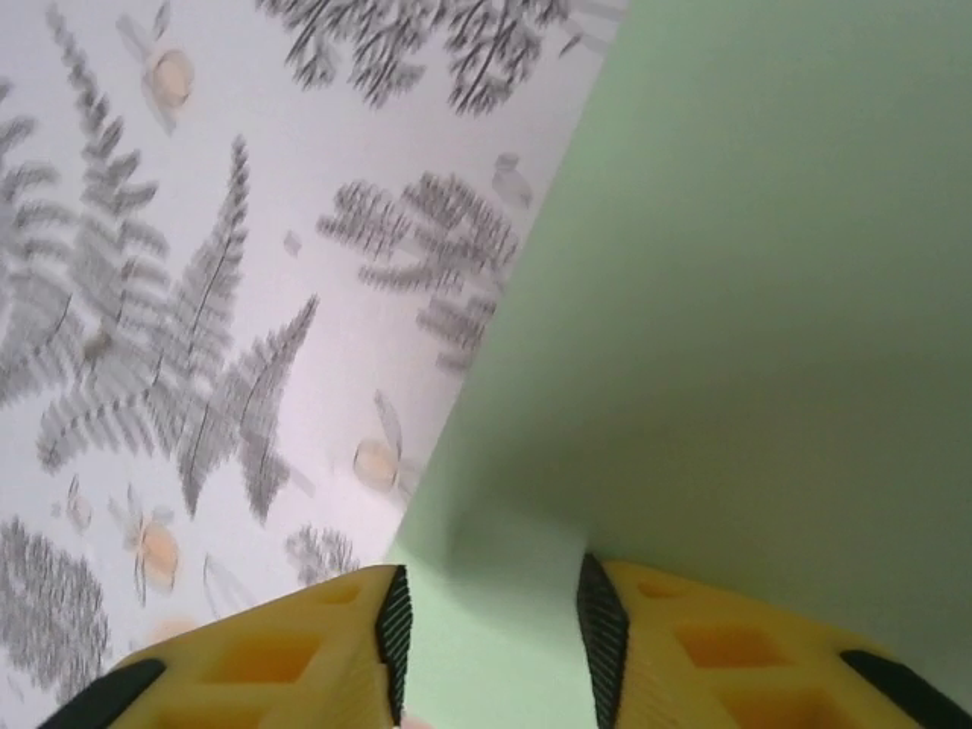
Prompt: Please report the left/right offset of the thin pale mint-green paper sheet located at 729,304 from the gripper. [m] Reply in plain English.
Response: That's 0.030 metres to the right.

